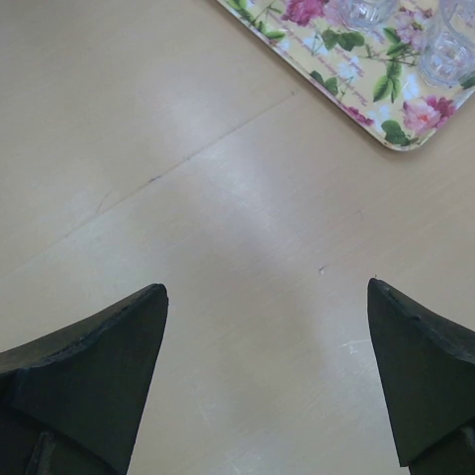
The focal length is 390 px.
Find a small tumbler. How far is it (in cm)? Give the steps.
Pixel: (362, 14)
Edges: (342, 14), (391, 14)
Size in pixels = 391 - 342 = 49 px
True size ~ 4.2 cm
Depth = focal length * true size / size in pixels = 390 * 4.2 / 49 = 33.4 cm
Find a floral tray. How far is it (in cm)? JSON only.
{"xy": [364, 71], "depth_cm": 33.3}
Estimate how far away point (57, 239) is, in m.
0.318
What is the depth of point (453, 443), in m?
0.076
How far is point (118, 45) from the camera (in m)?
0.342
